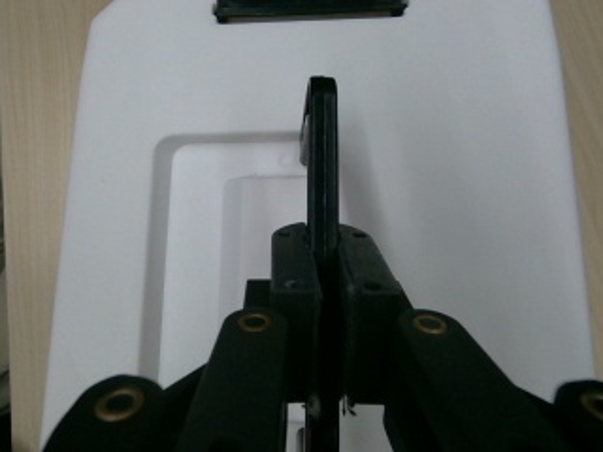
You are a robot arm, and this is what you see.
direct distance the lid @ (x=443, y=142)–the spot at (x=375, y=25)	0.045 meters
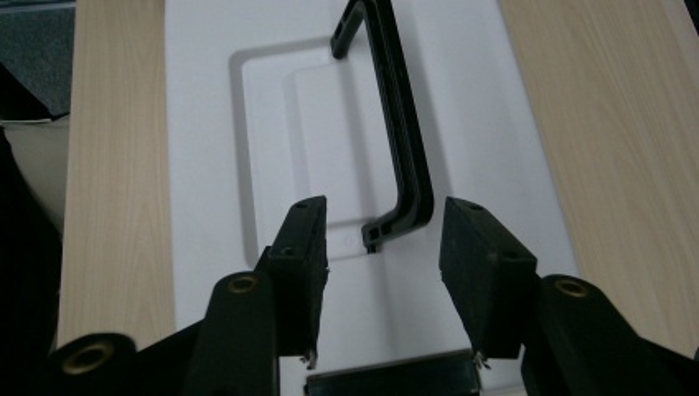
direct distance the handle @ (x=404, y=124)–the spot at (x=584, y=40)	0.341 meters
